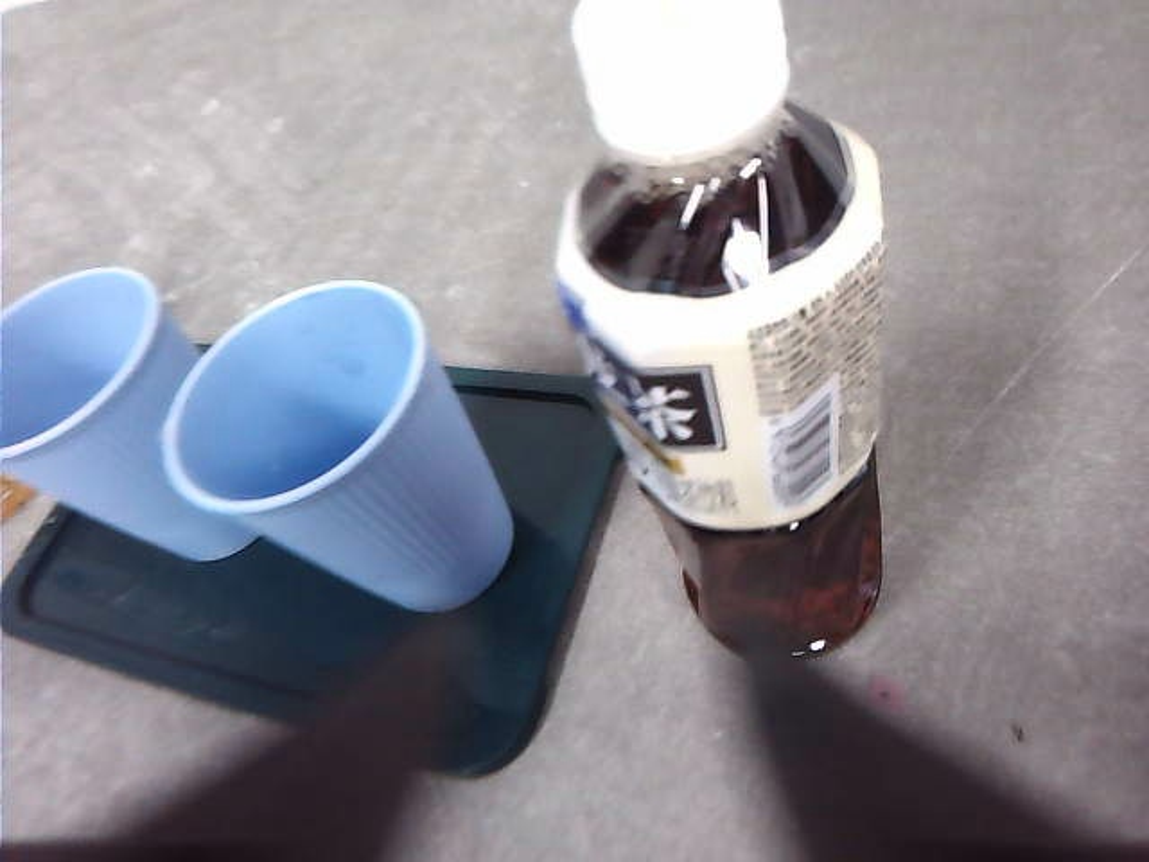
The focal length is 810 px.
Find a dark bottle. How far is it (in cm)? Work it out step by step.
Position in the image: (745, 376)
Endpoints: (573, 328), (880, 328)
Apparent span = 880 - 573 = 307 px
Physical span ≈ 5.9 cm
Depth = focal length · physical span / apparent span = 810 · 5.9 / 307 = 15.6 cm
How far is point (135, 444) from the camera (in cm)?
28.1
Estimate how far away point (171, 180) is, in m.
0.539
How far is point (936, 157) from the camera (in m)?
0.369
